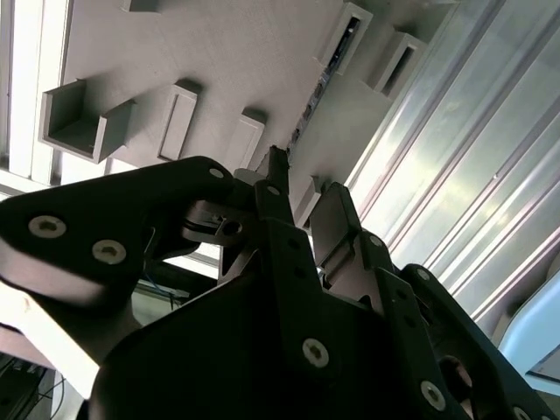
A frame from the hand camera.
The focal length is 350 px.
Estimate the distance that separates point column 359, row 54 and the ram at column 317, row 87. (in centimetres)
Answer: 3.3 cm.
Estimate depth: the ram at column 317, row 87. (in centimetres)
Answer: 21.9 cm.
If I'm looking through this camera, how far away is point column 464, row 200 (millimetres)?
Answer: 272 mm.
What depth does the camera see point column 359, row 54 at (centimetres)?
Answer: 21.6 cm.
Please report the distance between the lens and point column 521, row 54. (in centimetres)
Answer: 21.9 cm.
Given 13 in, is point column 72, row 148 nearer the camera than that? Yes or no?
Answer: Yes.
